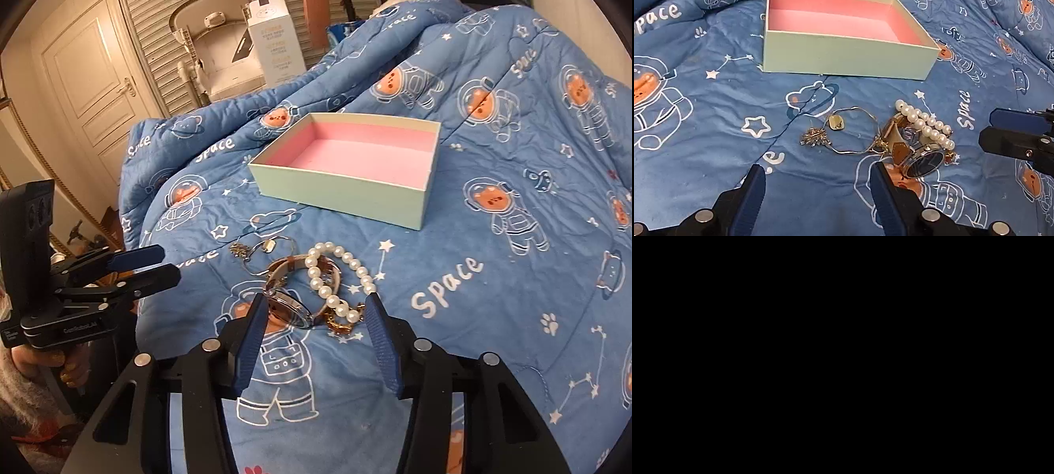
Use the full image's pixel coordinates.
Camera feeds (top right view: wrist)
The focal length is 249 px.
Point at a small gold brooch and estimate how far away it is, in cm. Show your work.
Pixel: (815, 136)
Edges: (801, 136), (827, 137)
Size in the image = sqrt((827 - 801)**2 + (137 - 136)**2) = 26 px
True size ~ 2.1 cm
Distance = focal length * true size / size in the image = 249 * 2.1 / 26 = 20.1 cm
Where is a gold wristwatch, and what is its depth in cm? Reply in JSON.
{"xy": [924, 161], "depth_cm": 18.5}
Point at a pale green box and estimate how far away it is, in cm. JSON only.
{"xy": [844, 53], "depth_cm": 24.8}
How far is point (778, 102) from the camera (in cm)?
22.1
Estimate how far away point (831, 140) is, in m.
0.204
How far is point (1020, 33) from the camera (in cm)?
46.0
